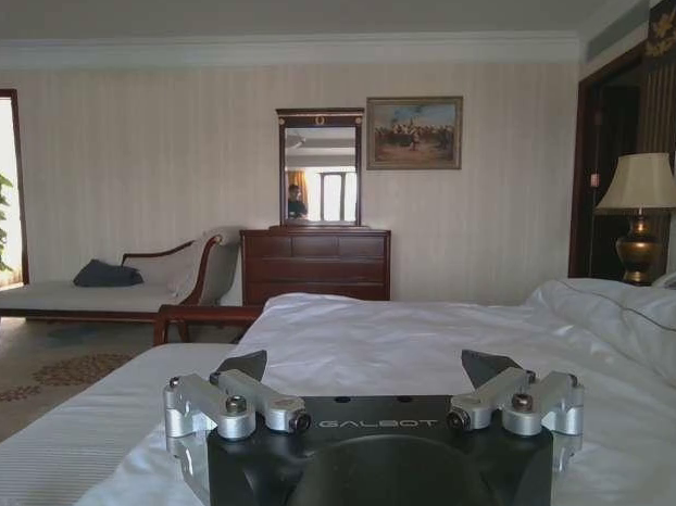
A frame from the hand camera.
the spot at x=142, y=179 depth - 3.79 m
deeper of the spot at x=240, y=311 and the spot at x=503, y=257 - the spot at x=503, y=257
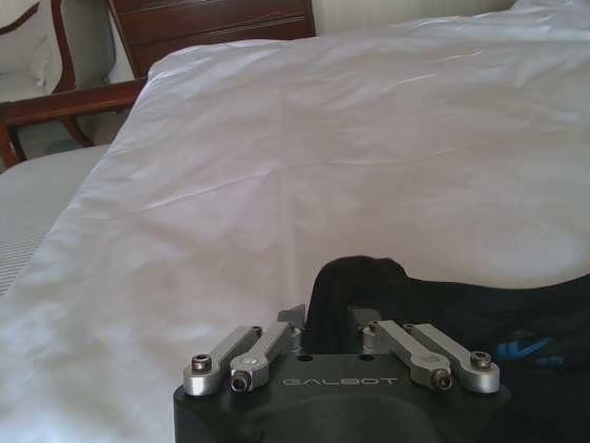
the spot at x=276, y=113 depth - 0.64 m
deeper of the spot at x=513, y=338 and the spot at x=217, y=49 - the spot at x=217, y=49
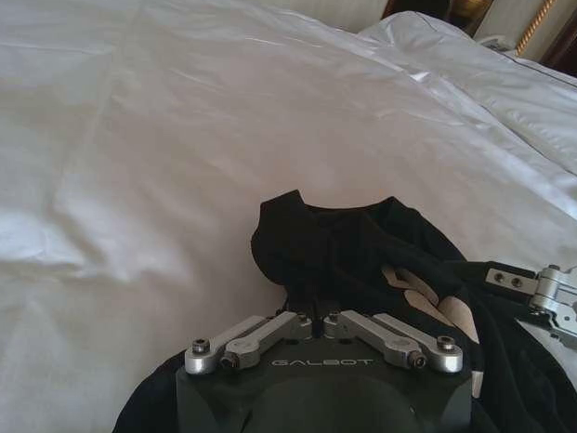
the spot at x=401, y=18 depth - 1.27 m
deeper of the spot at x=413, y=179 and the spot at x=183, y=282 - the spot at x=413, y=179
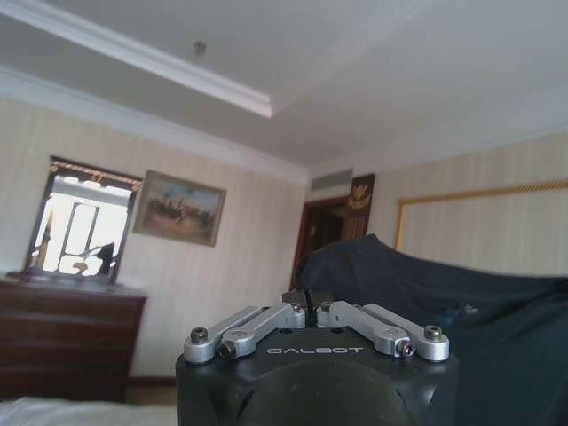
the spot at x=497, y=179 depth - 2.10 m
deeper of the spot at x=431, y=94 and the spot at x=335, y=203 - the spot at x=335, y=203
